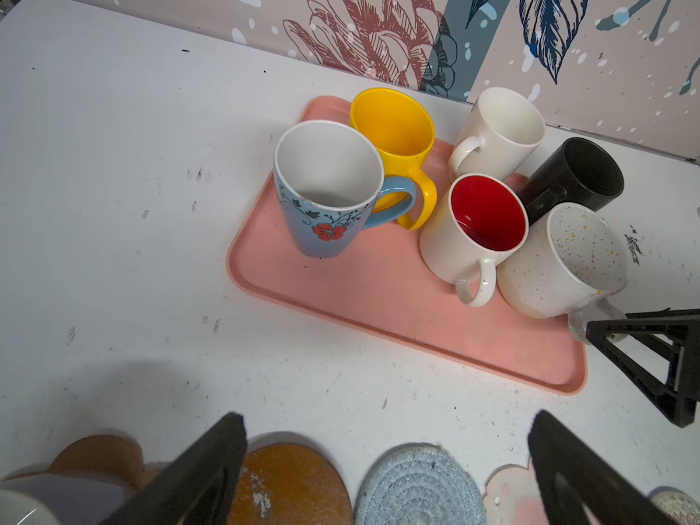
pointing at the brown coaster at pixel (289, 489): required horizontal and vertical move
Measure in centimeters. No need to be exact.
left: 7 / down: 15
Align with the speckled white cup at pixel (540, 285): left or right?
right
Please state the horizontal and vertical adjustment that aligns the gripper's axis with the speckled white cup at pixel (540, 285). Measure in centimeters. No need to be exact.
right: 15 / down: 6
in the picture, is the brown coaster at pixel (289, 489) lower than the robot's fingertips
yes
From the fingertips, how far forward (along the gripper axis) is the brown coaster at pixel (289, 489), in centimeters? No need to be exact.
6
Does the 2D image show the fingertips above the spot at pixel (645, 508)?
yes
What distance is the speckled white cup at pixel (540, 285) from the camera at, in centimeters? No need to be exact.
28
